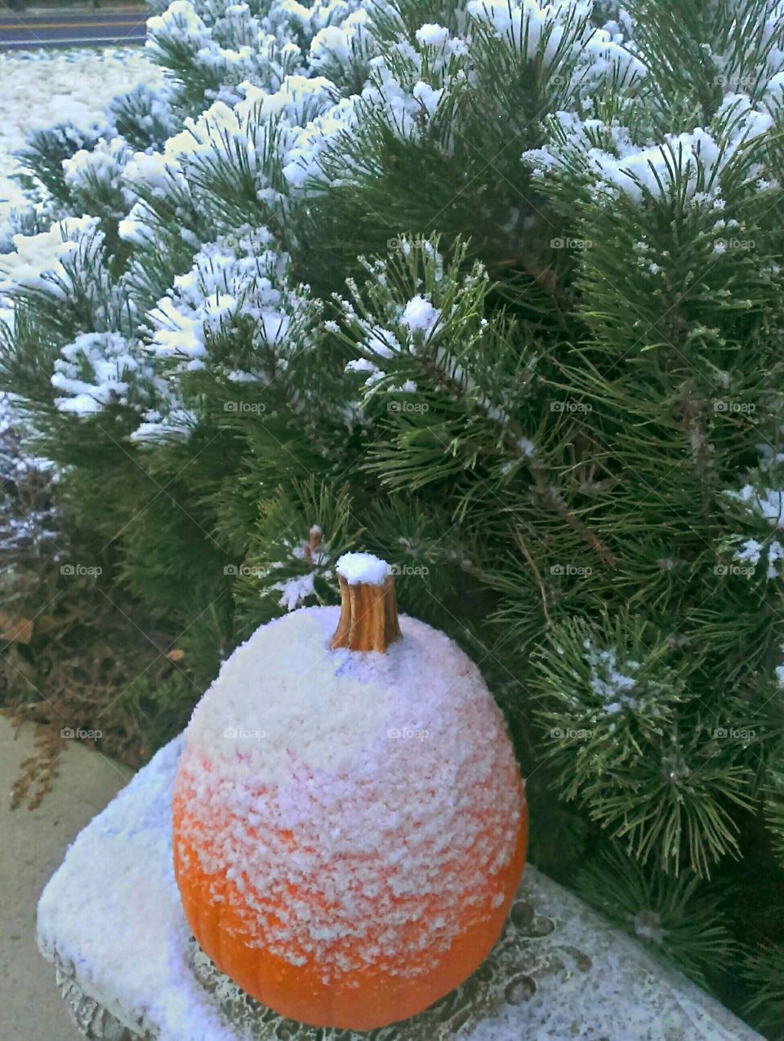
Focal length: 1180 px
### Estimate the camera's range to the pumpkin stem.
792mm

### What depth does the camera see the pumpkin at (348, 812) at?
782mm

### Camera distance of the spot at pixel (352, 712)?
792mm

### how far away is the spot at pixel (546, 321) from the camera in this shot
874mm

### Find out if the spot at pixel (434, 881) is farther than 500mm from the camera
yes

### What distance separates the spot at pixel (431, 803) from the camera?
791mm

### What distance separates the pumpkin stem at (366, 604) from the pumpkin at (348, 812)?
138mm

